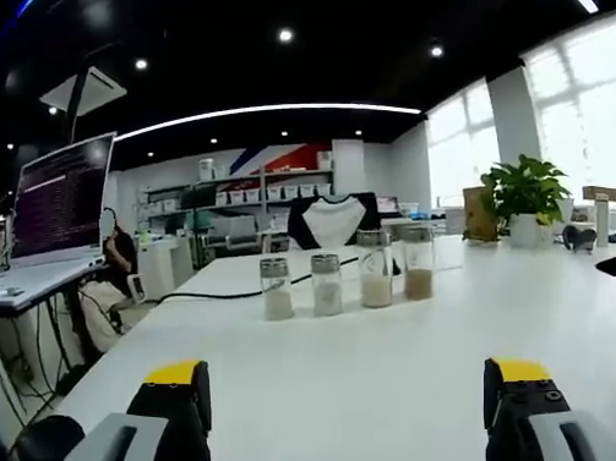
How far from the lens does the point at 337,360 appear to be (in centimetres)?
25.1

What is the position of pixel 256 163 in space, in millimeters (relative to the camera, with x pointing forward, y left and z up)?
(5353, 1130, 1444)

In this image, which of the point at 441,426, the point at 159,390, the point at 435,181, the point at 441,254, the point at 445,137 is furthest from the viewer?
the point at 435,181

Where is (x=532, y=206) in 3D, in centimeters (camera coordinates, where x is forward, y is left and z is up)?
(69.2, -82.8, 11.4)

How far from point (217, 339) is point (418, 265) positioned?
33.1cm

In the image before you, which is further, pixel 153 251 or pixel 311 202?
pixel 153 251

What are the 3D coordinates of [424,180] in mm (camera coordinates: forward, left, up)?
(4316, -2097, 957)

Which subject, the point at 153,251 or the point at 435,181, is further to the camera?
the point at 435,181

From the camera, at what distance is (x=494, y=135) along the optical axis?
8.020ft

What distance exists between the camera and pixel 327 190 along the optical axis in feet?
17.17

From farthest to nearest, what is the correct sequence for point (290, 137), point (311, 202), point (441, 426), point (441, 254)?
point (290, 137), point (311, 202), point (441, 254), point (441, 426)

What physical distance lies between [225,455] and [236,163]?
563.6cm

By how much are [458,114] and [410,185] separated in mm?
1944

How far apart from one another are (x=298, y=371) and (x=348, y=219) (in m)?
1.08

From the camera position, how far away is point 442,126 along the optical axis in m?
3.56

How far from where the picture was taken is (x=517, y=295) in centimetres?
32.5

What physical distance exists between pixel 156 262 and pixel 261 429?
3.31m

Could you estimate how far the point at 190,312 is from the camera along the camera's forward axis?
42.8 cm

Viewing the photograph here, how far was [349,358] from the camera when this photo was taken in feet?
0.82

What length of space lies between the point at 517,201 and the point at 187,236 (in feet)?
14.57

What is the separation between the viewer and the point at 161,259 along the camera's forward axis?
116.15 inches

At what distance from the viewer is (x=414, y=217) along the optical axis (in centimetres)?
342.2
